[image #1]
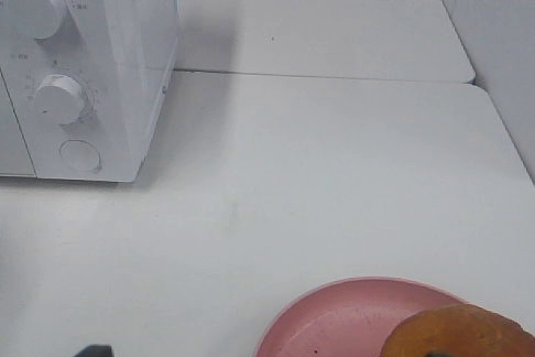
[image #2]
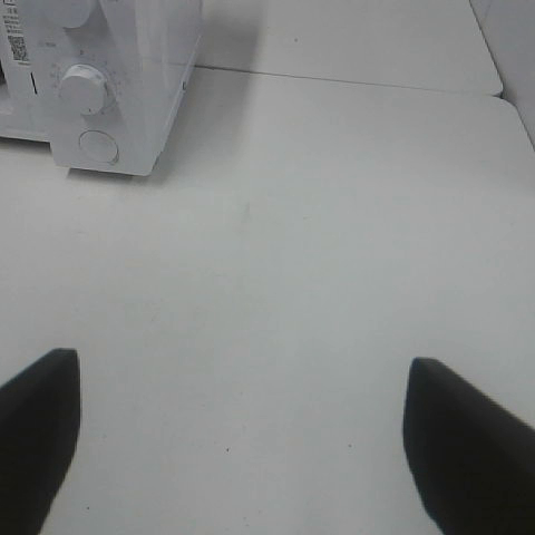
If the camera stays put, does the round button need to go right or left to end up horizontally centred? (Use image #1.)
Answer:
right
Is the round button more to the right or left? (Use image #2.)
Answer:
left
